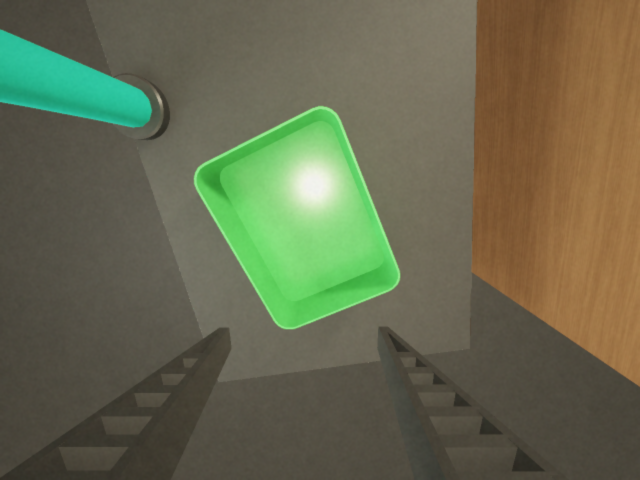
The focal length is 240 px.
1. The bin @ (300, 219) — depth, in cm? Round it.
44 centimeters.
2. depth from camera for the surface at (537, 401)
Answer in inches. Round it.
59 inches.
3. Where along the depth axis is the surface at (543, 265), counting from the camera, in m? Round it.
0.56 meters.
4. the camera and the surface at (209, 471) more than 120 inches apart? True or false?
False.
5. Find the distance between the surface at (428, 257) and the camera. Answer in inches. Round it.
18 inches.
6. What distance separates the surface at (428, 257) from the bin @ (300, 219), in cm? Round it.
25 centimeters.
